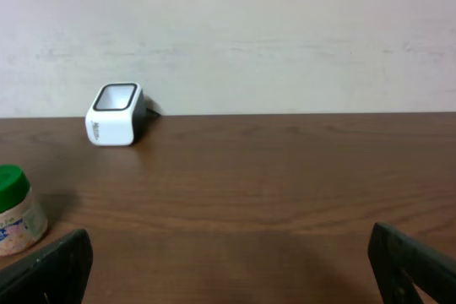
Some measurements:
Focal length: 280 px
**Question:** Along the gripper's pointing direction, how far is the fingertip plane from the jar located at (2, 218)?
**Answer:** 15.1 centimeters.

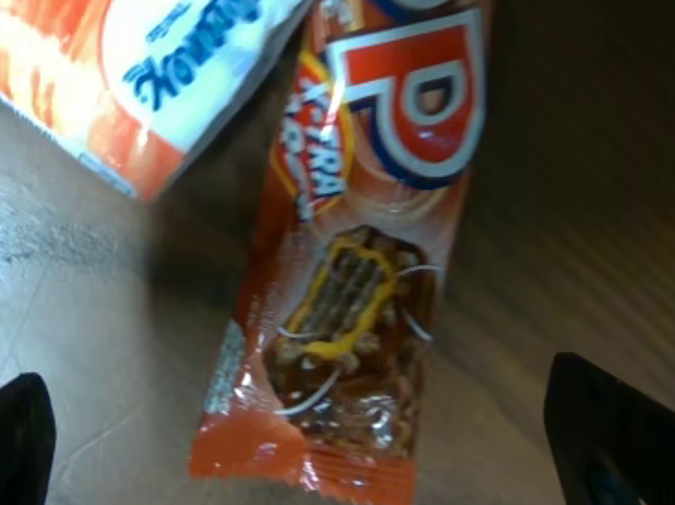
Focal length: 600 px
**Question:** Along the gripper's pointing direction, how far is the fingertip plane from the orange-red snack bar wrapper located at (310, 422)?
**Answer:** 1.9 centimeters.

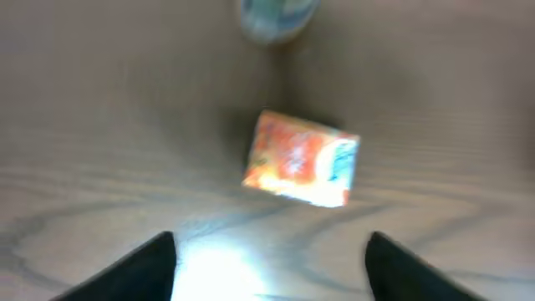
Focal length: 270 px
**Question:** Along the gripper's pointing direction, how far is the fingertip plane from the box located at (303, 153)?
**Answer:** 8.9 centimeters.

